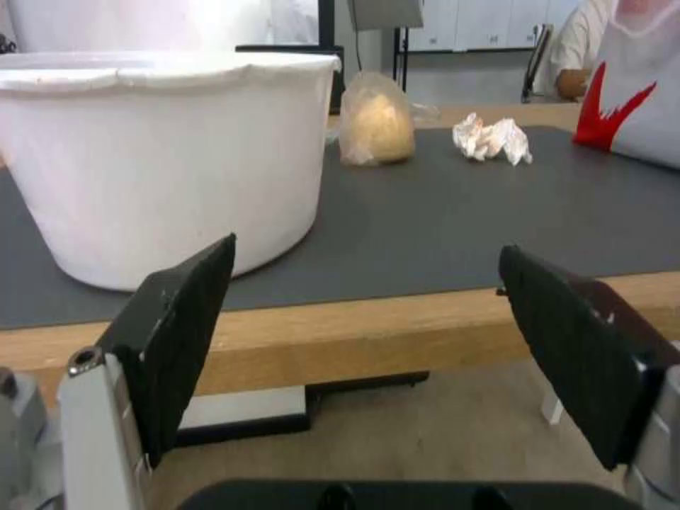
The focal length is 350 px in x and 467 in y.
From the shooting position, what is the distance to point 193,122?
164 millimetres

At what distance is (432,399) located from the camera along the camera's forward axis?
1.202m

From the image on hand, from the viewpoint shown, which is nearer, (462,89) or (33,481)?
(33,481)

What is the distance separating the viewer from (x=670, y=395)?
6.7cm

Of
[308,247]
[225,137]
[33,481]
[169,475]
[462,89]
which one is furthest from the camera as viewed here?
[462,89]

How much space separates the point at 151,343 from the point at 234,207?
122mm

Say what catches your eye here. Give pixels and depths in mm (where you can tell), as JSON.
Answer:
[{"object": "clear bag", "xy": [375, 120]}, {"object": "crumpled tissue", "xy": [492, 138], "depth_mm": 421}]

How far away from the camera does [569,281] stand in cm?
9.1

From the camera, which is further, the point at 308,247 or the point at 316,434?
the point at 316,434

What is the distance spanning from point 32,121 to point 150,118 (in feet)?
0.179

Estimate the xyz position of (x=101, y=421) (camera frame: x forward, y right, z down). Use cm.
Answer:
(6.3, -4.4, 2.3)

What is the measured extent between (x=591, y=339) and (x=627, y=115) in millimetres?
463

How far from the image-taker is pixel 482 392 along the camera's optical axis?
122.9 centimetres

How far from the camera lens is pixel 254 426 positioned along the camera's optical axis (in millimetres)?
1089

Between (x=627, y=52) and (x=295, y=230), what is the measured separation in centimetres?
43.1

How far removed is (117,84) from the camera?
14.7 centimetres

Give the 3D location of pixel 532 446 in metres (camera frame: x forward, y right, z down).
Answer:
(1.067, 0.608, 0.451)

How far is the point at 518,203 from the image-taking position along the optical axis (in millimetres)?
317
